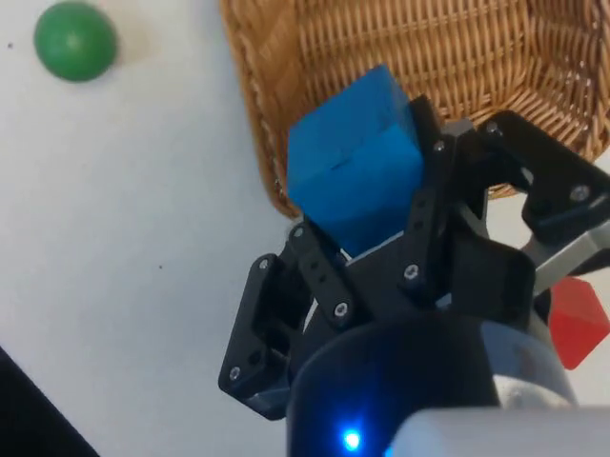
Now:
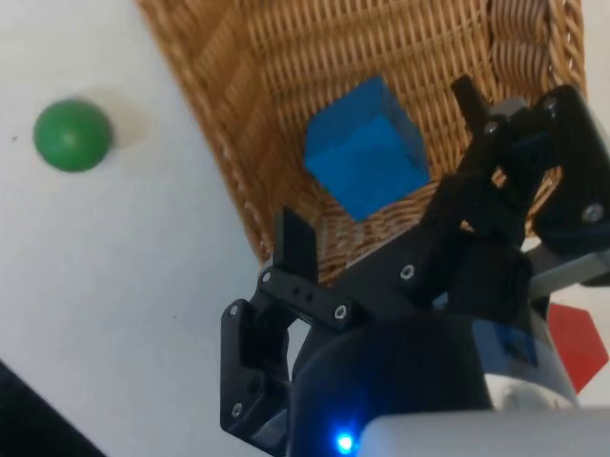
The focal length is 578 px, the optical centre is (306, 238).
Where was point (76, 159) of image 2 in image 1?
[78, 66]
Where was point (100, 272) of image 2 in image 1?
[87, 208]
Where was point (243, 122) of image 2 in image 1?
[264, 33]
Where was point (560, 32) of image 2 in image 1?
out of view
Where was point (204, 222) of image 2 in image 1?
[205, 158]
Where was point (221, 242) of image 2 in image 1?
[221, 182]
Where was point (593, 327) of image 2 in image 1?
[594, 298]
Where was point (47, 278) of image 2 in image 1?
[29, 211]
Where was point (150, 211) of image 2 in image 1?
[148, 142]
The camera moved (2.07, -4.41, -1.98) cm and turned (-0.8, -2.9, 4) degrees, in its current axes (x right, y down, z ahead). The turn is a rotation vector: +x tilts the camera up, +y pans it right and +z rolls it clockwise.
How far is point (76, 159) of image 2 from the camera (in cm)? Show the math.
Match in image 1: (78, 66)
Lens distortion: small
Corrected for the turn = (78, 66) rotated by (0.8, 2.9, -4) degrees = (99, 76)
Disparity in y = 76 − 159 = -83 px
Pixels from centre = 76 − 238 = -162 px
Depth = (focal length × move down − pixels from centre × move ahead) ÷ disparity = (578 × (-4.41) − (-162) × (-1.98)) ÷ (-83) = (-2548.98 − 320.76) ÷ (-83) = -2869.74 ÷ (-83) = 34.6 cm
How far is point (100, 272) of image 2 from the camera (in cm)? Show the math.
Match in image 1: (87, 208)
Lens distortion: small
Corrected for the turn = (87, 208) rotated by (0.8, 2.9, -4) degrees = (118, 215)
Disparity in y = 215 − 272 = -57 px
Pixels from centre = 215 − 238 = -23 px
Depth = (focal length × move down − pixels from centre × move ahead) ÷ disparity = (578 × (-4.41) − (-23) × (-1.98)) ÷ (-57) = (-2548.98 − 45.54) ÷ (-57) = -2594.52 ÷ (-57) = 45.5 cm
